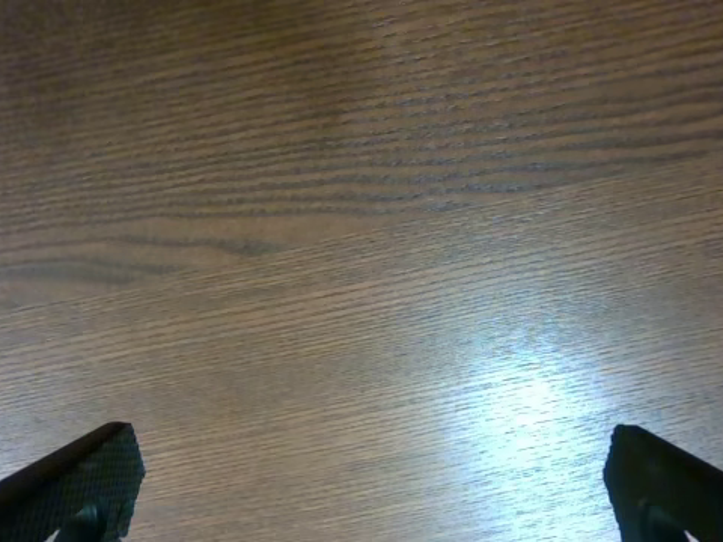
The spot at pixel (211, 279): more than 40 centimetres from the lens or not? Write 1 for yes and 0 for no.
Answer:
0
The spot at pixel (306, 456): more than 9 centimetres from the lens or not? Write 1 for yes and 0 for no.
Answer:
1
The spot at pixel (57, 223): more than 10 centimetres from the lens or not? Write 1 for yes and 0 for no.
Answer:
1
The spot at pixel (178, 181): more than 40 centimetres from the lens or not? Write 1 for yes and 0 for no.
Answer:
0
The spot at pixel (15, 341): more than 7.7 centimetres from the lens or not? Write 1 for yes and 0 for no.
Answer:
1
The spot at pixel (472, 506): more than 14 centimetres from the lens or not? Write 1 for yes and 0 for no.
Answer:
1
